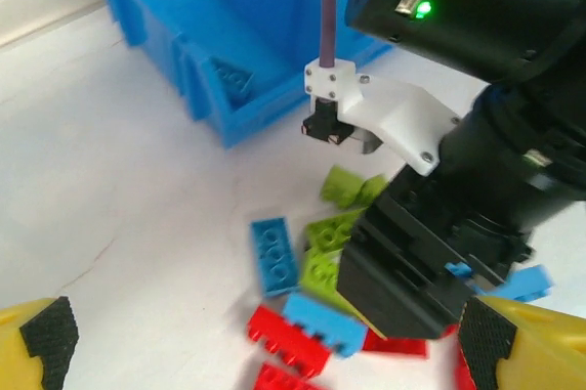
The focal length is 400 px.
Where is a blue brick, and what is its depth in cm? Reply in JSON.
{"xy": [336, 330], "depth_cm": 30.3}
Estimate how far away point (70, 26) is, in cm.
48.9
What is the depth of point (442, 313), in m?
0.181
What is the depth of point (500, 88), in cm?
15.9
